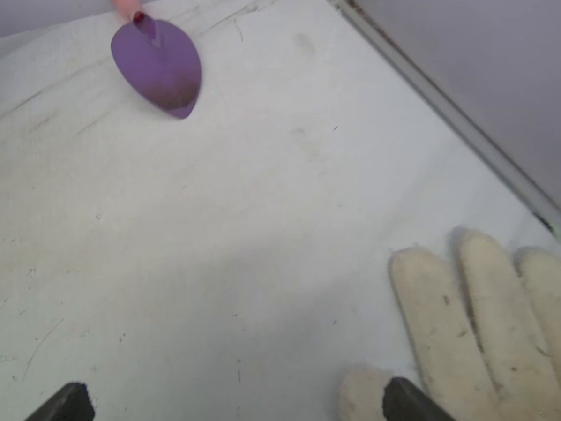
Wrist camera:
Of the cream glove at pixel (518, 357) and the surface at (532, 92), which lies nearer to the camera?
cream glove at pixel (518, 357)
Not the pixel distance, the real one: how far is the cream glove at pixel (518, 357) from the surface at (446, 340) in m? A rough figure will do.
0.03
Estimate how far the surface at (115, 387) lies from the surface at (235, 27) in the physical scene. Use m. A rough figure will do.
0.31
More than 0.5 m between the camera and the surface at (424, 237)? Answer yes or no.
No
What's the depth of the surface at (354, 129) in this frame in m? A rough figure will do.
0.25
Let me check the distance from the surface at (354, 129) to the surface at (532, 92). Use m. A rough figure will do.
0.15
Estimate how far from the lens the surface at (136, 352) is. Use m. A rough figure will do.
0.16
